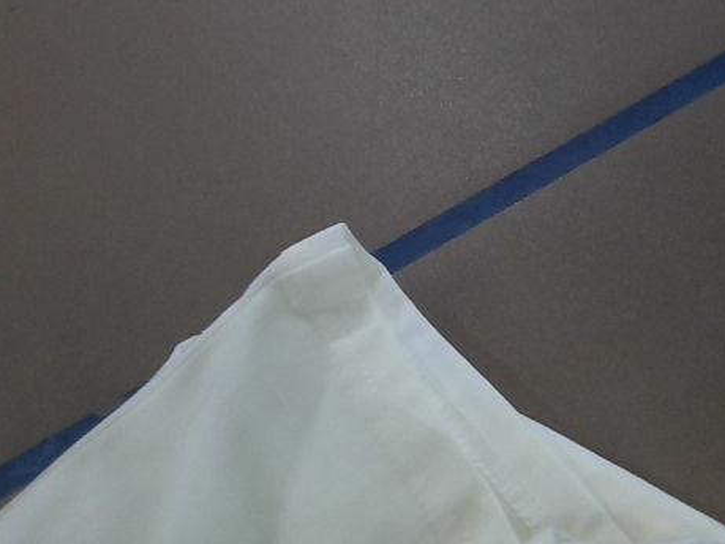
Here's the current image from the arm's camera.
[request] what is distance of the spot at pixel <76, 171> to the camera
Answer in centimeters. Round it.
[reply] around 28 cm
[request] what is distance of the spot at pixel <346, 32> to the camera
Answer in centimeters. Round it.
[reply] around 28 cm
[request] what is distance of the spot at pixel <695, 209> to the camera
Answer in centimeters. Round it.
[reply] around 22 cm
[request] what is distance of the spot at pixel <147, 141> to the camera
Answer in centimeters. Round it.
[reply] around 28 cm
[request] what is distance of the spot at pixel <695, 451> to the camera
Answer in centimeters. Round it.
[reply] around 20 cm
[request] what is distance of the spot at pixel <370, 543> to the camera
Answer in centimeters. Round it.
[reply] around 20 cm
